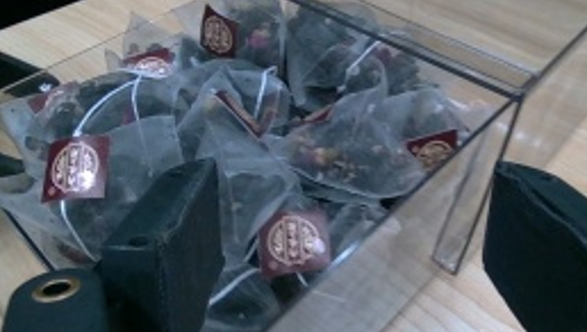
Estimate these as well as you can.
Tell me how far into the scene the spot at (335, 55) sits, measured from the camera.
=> 20.1 centimetres.
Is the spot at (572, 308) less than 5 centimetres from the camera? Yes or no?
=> No.
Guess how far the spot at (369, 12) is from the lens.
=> 21.2 centimetres.
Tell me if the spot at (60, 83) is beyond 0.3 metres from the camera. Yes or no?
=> No.
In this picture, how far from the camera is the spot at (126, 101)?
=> 17.4 centimetres.
